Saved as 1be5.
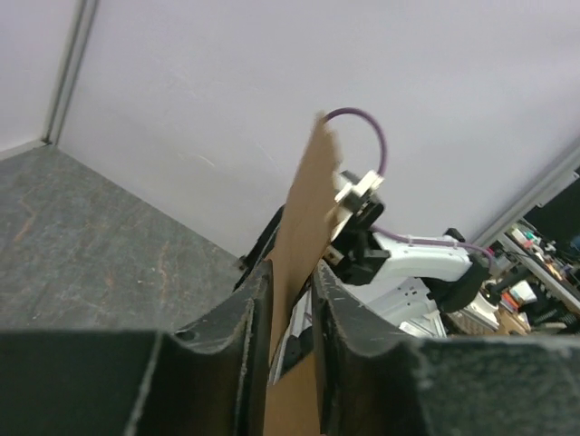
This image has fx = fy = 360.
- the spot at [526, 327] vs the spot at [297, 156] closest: the spot at [297, 156]
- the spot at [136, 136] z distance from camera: 34 inches
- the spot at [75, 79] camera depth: 32 inches
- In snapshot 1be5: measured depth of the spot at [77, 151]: 35 inches
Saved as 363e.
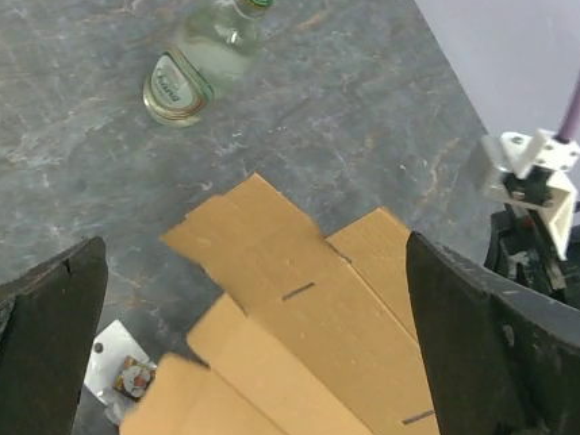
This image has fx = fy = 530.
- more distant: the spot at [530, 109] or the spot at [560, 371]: the spot at [530, 109]
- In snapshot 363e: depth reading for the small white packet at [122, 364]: 16 inches
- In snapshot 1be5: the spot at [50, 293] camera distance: 23 inches
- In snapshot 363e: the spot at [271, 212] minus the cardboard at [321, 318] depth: -2 inches
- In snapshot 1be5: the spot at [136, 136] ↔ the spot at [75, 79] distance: 7 inches
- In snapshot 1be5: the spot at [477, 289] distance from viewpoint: 24 inches
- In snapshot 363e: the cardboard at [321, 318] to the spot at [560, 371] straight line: 13 inches
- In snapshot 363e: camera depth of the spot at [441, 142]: 29 inches
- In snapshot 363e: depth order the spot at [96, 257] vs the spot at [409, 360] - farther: the spot at [409, 360]
